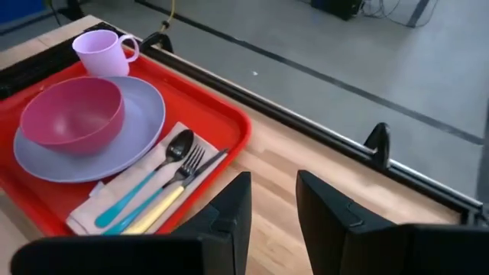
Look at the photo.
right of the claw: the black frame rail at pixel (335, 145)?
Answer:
yep
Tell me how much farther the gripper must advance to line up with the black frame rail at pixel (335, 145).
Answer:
33.5 cm
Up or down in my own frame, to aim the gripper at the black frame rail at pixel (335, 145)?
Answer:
down
